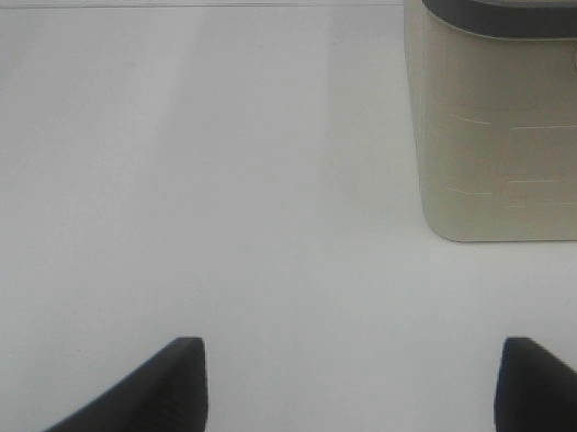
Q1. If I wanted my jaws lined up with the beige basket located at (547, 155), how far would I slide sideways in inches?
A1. right: 5.2 inches

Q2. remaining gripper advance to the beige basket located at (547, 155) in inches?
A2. 9.7 inches

